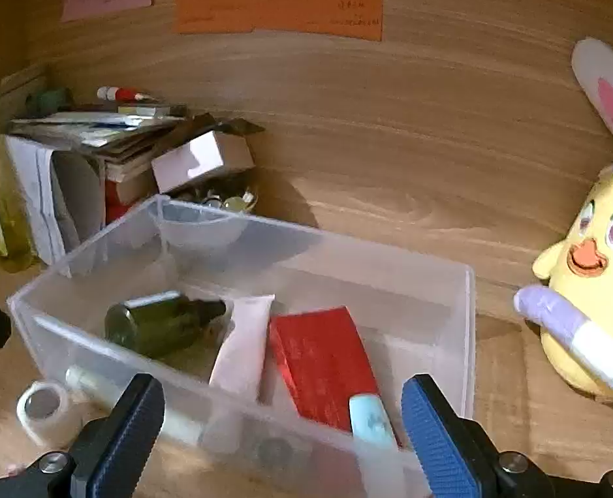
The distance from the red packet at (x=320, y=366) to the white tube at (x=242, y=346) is 5.8 centimeters.
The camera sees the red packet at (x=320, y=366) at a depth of 24.8 centimeters.
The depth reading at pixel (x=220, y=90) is 38.3 centimeters.
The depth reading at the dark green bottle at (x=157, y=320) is 23.8 centimeters.
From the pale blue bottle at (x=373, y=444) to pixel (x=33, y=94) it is 53.1 centimeters.
